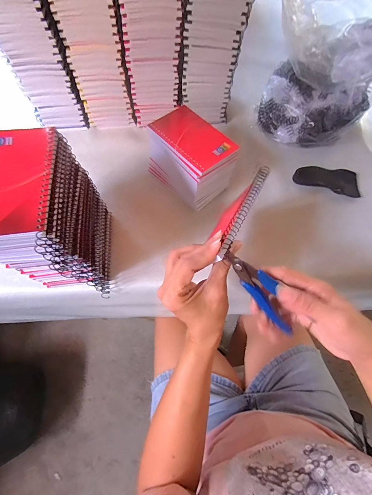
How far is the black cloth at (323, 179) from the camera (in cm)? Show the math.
Edges: (292, 175), (360, 192)
True size ≈ 13.1 cm
Size in the image = √((360 - 292)² + (192 - 175)²) = 70 px
Focal length ≈ 250 px
Depth = focal length × true size / size in the image = 250 × 13.1 / 70 = 46.8 cm
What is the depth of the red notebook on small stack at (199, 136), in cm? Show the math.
Edges: (169, 113), (220, 163)
True size ≈ 11.2 cm
Size in the image = √((220 - 169)² + (163 - 113)²) = 71 px
Depth = focal length × true size / size in the image = 250 × 11.2 / 71 = 39.4 cm
